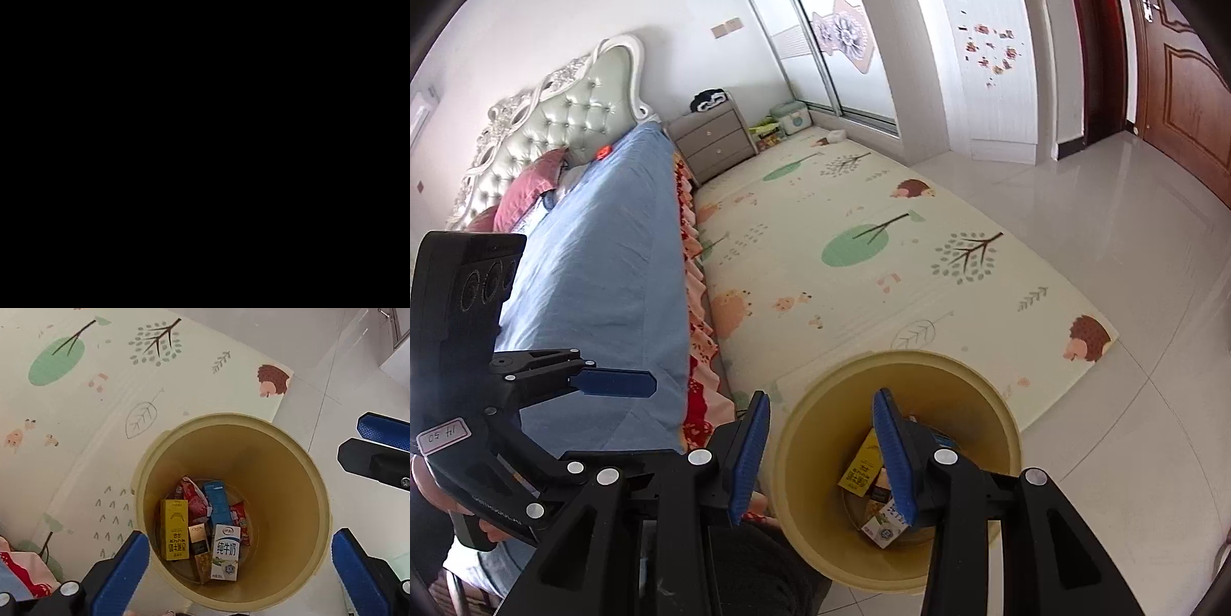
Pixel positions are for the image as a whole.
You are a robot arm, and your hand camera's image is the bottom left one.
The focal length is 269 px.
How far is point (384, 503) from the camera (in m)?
0.789
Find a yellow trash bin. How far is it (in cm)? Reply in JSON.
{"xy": [283, 451], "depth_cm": 43.6}
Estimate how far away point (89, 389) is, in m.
0.636
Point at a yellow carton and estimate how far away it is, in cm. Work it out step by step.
Pixel: (175, 530)
Endpoints: (160, 530), (188, 529)
Span in the image = √((188 - 160)² + (530 - 529)²) = 28 px
Physical span ≈ 5.6 cm
Distance = focal length · physical span / span in the image = 269 · 5.6 / 28 = 53.8 cm
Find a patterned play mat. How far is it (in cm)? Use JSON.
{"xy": [65, 354], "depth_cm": 65.0}
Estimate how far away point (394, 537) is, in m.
0.752
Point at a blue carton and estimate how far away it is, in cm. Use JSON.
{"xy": [217, 497], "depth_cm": 56.8}
